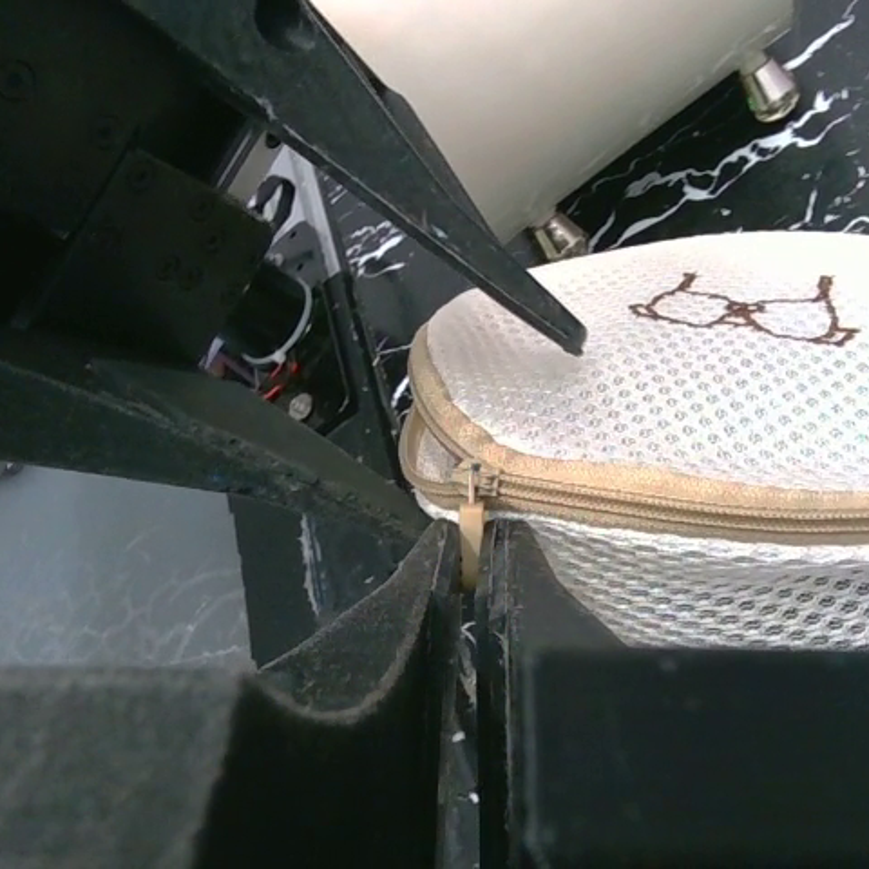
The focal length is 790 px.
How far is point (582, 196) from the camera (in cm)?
44.2
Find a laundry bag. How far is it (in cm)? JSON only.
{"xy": [819, 444], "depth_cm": 14.6}
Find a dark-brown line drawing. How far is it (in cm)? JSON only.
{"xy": [739, 315], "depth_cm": 18.5}
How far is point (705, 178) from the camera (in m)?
0.399
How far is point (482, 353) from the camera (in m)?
0.175
